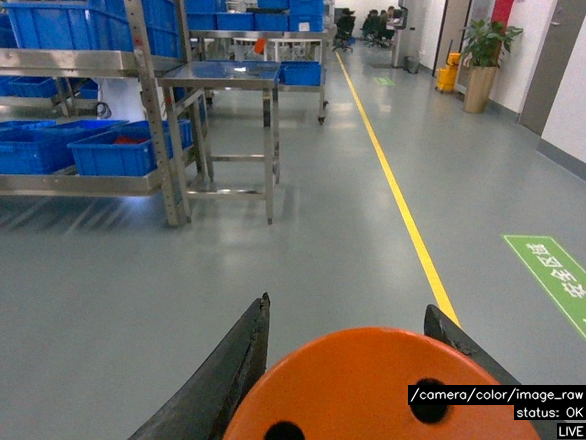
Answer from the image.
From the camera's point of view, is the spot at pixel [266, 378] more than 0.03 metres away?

yes

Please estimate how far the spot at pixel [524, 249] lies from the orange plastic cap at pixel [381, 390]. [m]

about 2.21 metres

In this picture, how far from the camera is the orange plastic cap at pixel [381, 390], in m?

about 0.06 metres

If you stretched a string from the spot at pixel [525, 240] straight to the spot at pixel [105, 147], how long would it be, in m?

about 2.21 metres

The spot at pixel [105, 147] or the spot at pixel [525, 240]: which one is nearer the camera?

the spot at pixel [105, 147]

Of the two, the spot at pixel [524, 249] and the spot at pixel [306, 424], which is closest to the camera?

the spot at pixel [306, 424]

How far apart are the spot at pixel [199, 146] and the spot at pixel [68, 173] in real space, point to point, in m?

about 0.82 metres

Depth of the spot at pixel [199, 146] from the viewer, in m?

about 2.40 metres

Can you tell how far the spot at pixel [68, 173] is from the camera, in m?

about 1.80 metres

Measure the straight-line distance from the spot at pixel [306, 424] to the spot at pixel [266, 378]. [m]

about 0.01 metres

